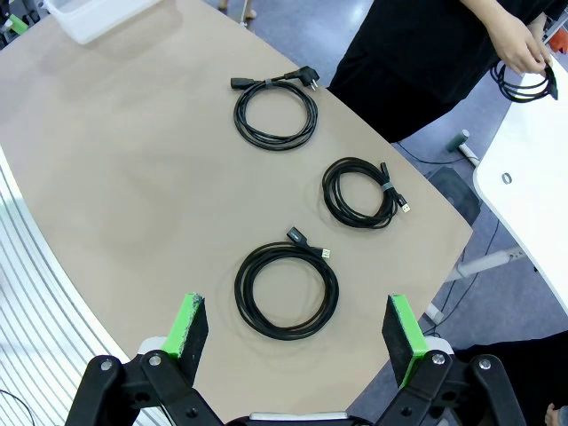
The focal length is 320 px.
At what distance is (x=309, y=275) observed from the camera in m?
0.498

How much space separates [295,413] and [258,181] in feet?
1.248

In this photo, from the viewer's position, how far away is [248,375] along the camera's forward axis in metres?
0.436

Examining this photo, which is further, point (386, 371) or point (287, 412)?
point (386, 371)

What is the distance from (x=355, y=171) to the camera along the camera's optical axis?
568 mm

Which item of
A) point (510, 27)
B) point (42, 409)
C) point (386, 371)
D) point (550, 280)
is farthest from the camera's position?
point (386, 371)

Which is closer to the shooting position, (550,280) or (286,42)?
(550,280)

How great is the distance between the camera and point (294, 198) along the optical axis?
534 millimetres

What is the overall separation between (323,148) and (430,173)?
4.474 feet

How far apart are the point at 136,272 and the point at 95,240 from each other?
9.2 cm

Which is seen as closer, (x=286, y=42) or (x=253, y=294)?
(x=253, y=294)

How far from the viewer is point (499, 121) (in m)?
1.964

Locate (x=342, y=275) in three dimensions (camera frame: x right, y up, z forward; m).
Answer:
(0.092, -0.089, 0.505)

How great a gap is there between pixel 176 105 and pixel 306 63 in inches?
59.18

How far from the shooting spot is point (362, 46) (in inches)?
25.97

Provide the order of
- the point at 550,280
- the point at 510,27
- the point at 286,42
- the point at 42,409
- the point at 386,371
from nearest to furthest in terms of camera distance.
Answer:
1. the point at 510,27
2. the point at 42,409
3. the point at 550,280
4. the point at 386,371
5. the point at 286,42

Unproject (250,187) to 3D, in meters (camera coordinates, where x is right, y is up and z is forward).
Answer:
(-0.057, 0.054, 0.529)

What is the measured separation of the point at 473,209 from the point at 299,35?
5.096ft

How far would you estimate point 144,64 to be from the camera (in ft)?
1.900

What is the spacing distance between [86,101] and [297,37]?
1735mm

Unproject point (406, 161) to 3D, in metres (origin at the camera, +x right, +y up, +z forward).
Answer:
(0.239, 0.115, 0.595)

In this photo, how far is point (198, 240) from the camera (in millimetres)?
489

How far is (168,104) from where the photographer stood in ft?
1.823
